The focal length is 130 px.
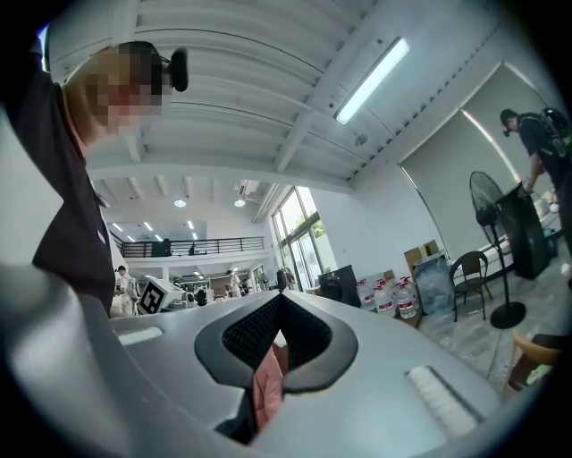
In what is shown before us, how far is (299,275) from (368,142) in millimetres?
4923

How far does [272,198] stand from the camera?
6039 millimetres

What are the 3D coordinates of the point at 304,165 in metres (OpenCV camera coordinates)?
(0.360, -0.994, 2.199)

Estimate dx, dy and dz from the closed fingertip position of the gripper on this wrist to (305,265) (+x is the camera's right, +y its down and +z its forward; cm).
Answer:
(83.3, 151.4, 483.3)

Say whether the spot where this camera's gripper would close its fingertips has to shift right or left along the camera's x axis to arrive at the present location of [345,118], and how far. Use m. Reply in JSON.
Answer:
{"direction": "right", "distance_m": 0.677}

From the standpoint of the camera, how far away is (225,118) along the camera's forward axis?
3.929ft

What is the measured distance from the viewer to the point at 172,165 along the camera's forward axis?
1248 millimetres

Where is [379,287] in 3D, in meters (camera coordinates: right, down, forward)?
(1.385, 0.921, 1.600)

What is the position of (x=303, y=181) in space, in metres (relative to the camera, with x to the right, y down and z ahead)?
(0.336, -0.714, 2.187)

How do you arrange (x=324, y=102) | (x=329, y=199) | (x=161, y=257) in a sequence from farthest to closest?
(x=161, y=257) > (x=329, y=199) > (x=324, y=102)

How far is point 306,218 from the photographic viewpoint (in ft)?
15.696

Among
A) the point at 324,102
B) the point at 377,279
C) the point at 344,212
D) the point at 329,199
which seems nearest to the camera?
the point at 324,102

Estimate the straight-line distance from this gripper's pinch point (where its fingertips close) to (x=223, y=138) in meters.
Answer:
1.842

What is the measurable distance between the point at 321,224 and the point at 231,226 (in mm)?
4828

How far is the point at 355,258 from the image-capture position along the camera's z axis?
2.869 meters

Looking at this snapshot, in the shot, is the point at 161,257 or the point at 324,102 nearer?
the point at 324,102

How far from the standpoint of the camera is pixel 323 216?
374.5 centimetres

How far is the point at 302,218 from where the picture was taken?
16.639 ft

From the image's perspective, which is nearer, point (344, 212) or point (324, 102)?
point (324, 102)

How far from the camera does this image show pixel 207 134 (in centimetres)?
129.4

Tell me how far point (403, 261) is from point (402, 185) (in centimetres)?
138.0

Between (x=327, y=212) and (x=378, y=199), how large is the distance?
4.728 feet

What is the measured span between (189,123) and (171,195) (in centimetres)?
595.5

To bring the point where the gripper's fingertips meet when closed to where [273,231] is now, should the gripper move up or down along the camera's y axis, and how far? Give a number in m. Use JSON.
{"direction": "down", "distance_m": 0.324}

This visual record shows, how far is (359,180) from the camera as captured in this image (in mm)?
2701

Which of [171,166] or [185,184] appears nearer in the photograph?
[171,166]

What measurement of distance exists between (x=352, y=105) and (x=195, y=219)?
24.514ft
